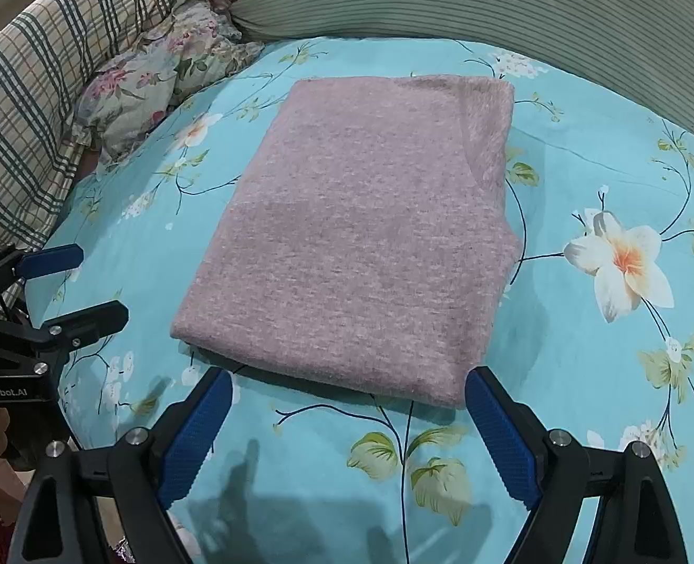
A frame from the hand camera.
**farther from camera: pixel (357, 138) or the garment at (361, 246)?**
pixel (357, 138)

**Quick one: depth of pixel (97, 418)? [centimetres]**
21.5

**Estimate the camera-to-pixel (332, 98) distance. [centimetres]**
29.6

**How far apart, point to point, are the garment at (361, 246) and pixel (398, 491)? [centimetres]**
15.4

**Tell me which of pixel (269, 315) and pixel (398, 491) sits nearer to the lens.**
pixel (398, 491)

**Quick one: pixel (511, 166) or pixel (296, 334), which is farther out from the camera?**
pixel (511, 166)

